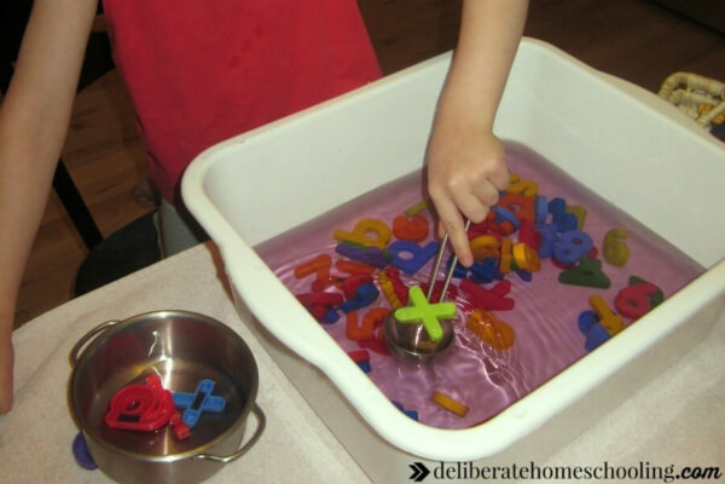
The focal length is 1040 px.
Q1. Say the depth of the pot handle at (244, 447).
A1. Estimated at 0.684 meters.

